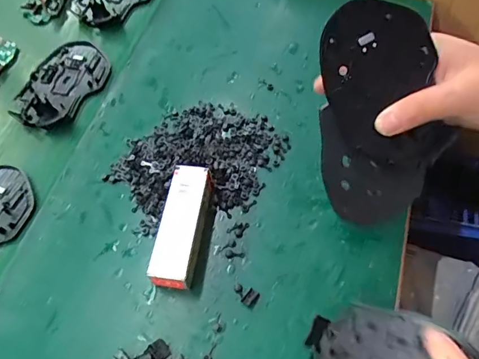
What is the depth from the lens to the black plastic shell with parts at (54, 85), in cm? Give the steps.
Edge pixels: (21, 124), (98, 49)
True size across the line of sight ~ 10.8 cm
Size in the image = sqrt((98 - 21)**2 + (124 - 49)**2) = 107 px
Focal length ~ 430 px
Depth = focal length * true size / size in the image = 430 * 10.8 / 107 = 43.4 cm
